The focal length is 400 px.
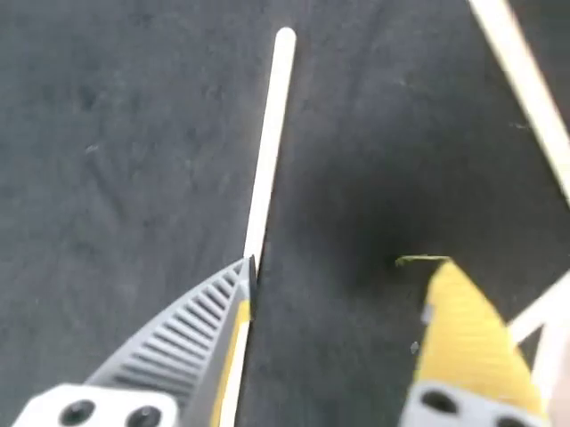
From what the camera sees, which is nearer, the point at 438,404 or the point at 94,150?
the point at 438,404

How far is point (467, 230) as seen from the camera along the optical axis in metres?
0.142

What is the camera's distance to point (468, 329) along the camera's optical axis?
0.097 meters

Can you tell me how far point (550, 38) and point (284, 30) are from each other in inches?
3.13

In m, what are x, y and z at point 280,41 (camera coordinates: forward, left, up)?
(0.130, -0.002, 0.053)

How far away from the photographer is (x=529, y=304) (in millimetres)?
153

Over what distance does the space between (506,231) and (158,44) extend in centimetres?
13.5

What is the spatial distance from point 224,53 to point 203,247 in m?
0.070

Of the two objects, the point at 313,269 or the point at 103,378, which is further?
the point at 313,269

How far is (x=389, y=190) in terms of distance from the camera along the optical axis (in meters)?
0.141

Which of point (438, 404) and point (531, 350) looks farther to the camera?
point (531, 350)

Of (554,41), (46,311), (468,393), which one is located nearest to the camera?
(468,393)

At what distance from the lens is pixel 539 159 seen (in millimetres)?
134

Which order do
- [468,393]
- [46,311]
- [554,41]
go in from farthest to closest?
[46,311] > [554,41] > [468,393]

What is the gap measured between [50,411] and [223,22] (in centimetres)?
11.6

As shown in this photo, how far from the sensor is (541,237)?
0.462ft

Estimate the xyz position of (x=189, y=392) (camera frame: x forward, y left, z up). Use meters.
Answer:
(0.080, 0.017, -0.036)

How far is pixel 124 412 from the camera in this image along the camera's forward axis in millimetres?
70

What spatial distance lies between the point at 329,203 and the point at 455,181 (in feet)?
0.140

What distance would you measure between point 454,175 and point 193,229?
95 mm

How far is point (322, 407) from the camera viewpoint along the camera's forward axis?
0.166 m

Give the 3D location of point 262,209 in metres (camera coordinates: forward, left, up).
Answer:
(0.148, 0.005, 0.000)

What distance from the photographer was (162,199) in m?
0.150
